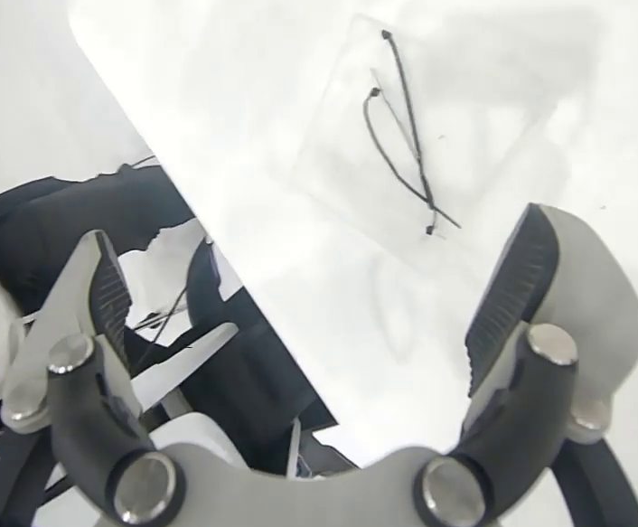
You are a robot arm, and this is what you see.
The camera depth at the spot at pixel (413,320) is 25.0 centimetres.
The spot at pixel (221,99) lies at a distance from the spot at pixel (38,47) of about 172.8 centimetres.
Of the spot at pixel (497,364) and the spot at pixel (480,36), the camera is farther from the spot at pixel (480,36).
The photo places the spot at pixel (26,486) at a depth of 7.5 centimetres.
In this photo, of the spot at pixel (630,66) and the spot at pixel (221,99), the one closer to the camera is the spot at pixel (630,66).
